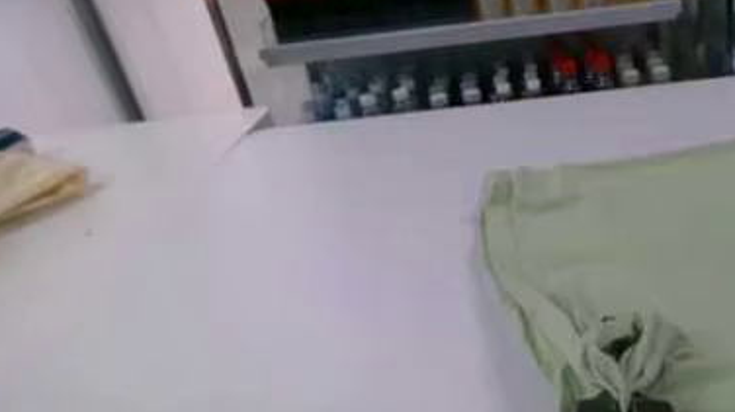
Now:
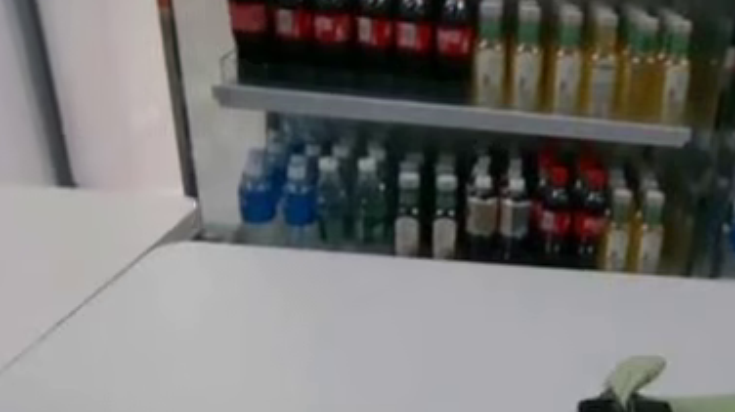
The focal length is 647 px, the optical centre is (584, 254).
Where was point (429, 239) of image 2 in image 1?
hidden
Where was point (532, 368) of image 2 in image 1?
[515, 152]
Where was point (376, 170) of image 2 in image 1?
[408, 97]
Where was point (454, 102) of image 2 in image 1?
[463, 20]
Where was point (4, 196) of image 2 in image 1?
[138, 127]
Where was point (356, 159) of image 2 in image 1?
[390, 91]
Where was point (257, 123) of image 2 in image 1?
[301, 78]
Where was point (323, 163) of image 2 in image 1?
[363, 99]
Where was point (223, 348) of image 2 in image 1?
[305, 175]
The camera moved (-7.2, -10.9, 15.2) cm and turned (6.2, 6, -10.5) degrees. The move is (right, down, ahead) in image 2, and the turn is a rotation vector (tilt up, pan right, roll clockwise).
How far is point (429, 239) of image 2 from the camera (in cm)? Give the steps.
In image 1: hidden, so can't triangulate
Depth by eye: about 134.8 cm
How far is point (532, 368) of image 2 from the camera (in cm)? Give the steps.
In image 1: (515, 152)
Lens distortion: small
With the camera's turn undone = (515, 152) rotated by (-6.2, -6, 10.5) degrees = (461, 204)
Parallax in y = 204 - 368 = -164 px
Pixels from centre = 204 - 254 = -50 px
Depth = (focal length * move down - pixels from centre * move ahead) / parallax = (647 * (-10.9) - (-50) * 15.2) / (-164) = (-7052.3 - (-760)) / (-164) = -6292.3 / (-164) = 38.4 cm
